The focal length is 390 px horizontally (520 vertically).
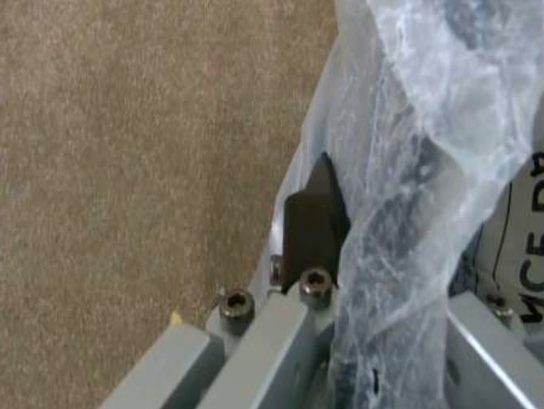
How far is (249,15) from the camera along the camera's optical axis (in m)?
0.43

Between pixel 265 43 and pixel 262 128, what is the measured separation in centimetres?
7.6

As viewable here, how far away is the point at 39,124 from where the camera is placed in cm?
36.6

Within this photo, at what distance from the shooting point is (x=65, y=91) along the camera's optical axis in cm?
37.7

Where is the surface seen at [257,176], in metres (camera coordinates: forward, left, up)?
(0.392, 0.013, 0.021)

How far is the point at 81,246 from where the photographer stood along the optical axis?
0.35 m

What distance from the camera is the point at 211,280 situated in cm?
36.1

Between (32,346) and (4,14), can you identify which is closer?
(32,346)

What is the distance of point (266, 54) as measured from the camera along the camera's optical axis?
1.386 feet

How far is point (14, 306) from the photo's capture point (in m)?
0.33

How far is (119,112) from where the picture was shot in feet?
1.25

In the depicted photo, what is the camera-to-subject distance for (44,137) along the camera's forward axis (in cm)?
36.4

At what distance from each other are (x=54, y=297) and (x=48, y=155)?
0.10 meters

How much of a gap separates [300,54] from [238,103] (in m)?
0.09

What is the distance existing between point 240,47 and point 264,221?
0.474 feet

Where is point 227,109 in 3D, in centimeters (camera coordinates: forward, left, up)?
(40.1, 4.4, 7.2)

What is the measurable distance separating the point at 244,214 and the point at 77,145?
157 mm

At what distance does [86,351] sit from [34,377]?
1.53 inches

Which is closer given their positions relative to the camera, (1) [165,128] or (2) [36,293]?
(2) [36,293]

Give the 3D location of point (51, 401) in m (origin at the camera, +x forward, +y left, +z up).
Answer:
(0.319, 0.171, -0.115)

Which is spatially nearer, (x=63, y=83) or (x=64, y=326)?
(x=64, y=326)
